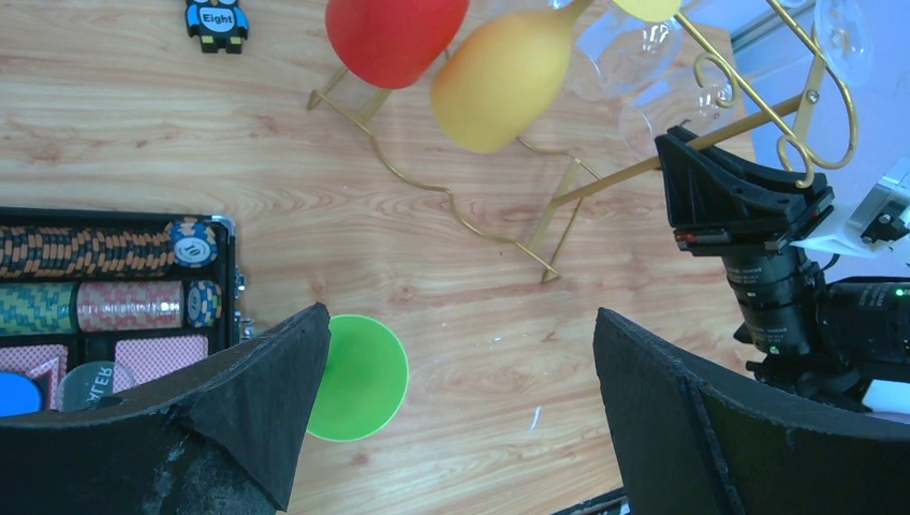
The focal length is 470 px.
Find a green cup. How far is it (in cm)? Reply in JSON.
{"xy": [368, 374], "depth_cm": 35.0}
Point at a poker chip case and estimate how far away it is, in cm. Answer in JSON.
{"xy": [125, 281], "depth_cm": 37.5}
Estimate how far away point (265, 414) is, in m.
0.102
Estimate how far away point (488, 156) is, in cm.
58.3
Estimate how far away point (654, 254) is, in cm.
68.2
